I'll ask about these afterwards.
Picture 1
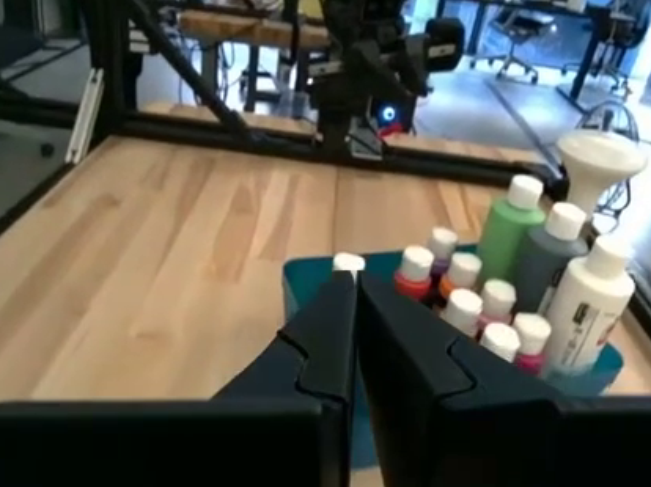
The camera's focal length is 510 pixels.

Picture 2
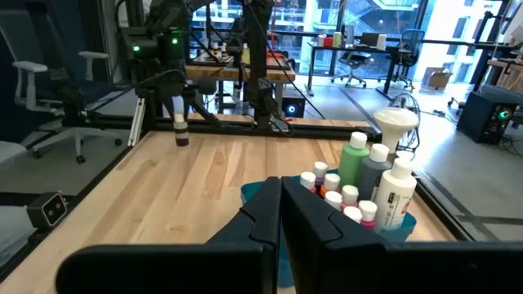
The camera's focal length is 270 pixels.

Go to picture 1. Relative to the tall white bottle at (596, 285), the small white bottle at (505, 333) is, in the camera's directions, 7.1 cm to the left, 3.5 cm down and 0.7 cm back.
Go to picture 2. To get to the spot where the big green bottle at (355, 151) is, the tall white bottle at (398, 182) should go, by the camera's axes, 3.5 cm to the left, 4.5 cm up and 8.4 cm forward.
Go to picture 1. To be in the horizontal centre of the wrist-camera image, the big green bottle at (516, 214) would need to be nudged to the left.
